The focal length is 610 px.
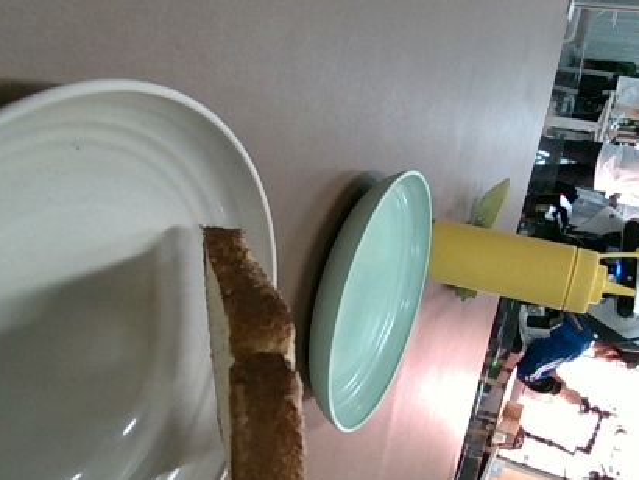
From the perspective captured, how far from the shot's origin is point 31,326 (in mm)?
190

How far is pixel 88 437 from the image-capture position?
8.73 inches

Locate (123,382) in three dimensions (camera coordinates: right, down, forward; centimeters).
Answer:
(-7.8, 5.7, 23.5)

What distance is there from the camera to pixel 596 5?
1310mm

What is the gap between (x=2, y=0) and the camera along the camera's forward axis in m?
0.166

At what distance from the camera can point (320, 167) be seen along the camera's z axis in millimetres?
371

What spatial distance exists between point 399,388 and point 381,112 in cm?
36.9

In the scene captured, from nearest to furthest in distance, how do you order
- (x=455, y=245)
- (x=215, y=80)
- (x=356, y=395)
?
(x=215, y=80) < (x=356, y=395) < (x=455, y=245)

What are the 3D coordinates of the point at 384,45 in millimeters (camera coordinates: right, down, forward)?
(44, -131, 423)

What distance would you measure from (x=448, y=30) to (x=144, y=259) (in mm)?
415

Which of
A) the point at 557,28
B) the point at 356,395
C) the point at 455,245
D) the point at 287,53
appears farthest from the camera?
the point at 557,28

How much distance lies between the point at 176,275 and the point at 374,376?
1.039 feet

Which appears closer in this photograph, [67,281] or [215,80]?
[67,281]

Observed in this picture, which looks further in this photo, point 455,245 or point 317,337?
point 455,245

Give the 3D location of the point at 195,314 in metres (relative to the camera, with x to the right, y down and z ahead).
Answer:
(-0.056, 0.034, 0.271)

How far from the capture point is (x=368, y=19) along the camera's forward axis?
1.279 feet

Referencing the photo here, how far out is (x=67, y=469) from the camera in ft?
0.702

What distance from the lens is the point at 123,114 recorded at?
0.638 feet

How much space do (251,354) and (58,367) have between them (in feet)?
0.324

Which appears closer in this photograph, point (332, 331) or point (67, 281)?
point (67, 281)

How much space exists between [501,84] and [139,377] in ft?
2.379

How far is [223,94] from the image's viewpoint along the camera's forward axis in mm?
266

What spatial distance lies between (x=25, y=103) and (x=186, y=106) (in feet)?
0.214
